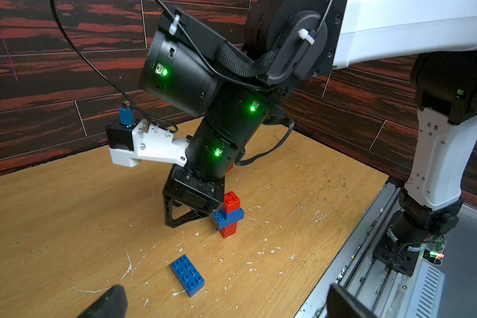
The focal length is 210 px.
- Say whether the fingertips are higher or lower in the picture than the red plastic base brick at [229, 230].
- lower
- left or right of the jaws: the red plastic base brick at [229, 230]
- right
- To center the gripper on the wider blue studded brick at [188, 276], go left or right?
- left
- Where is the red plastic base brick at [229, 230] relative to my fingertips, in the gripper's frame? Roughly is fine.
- right: 0.02 m, down: 0.21 m, forward: 0.29 m
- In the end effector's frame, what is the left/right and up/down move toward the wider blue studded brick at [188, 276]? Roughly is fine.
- left: 0.06 m, down: 0.23 m
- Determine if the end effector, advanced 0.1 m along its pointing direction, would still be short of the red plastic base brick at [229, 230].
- yes
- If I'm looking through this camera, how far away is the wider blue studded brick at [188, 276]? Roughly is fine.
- 0.37 m
